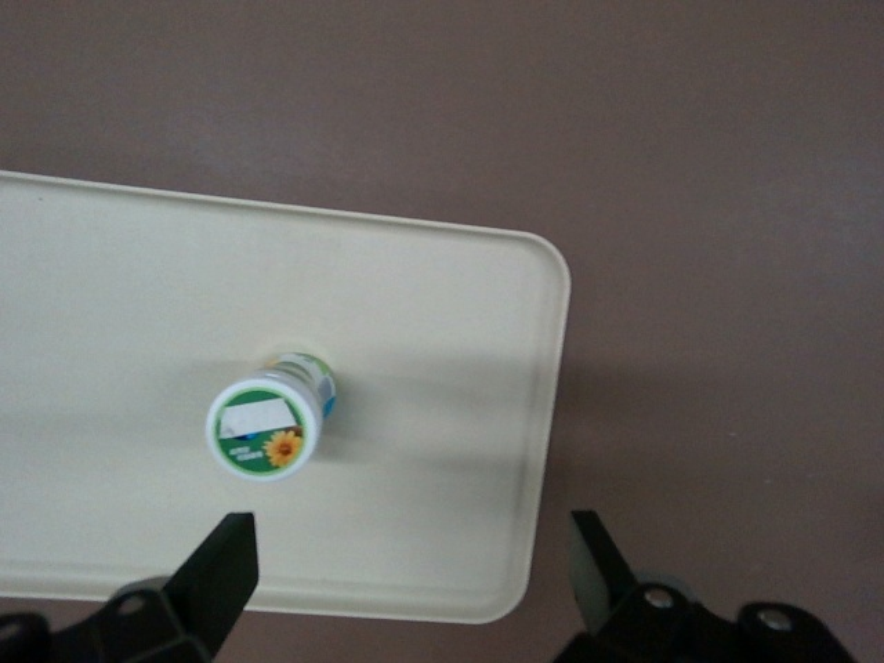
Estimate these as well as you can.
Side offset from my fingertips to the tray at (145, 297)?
Left 182 millimeters.
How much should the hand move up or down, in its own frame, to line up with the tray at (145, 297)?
Up 52 millimeters.
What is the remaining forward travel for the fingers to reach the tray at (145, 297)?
185 millimeters.
